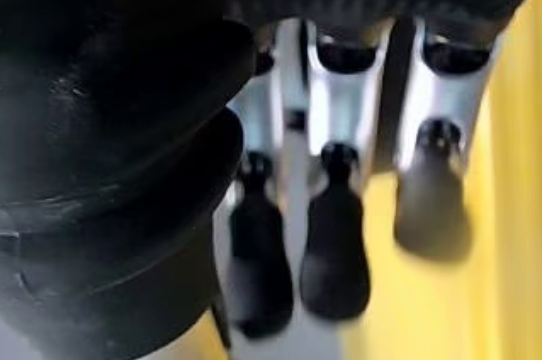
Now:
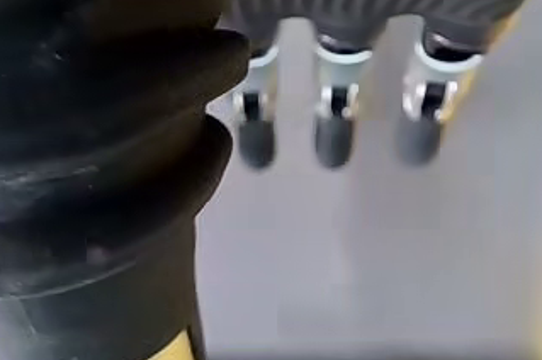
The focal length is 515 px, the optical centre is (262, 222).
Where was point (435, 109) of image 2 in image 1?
on the gripper
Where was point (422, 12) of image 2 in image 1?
on the gripper
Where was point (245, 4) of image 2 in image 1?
on the gripper
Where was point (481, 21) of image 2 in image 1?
on the gripper
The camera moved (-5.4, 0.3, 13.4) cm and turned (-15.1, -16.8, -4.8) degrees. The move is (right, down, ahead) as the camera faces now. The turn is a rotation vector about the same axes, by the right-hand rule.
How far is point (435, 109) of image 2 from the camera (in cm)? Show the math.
Same point in image 1: it moves with the camera, so can't triangulate
Estimated depth ≈ 17.6 cm
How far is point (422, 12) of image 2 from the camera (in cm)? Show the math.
Same point in image 1: it moves with the camera, so can't triangulate
Estimated depth ≈ 11.3 cm
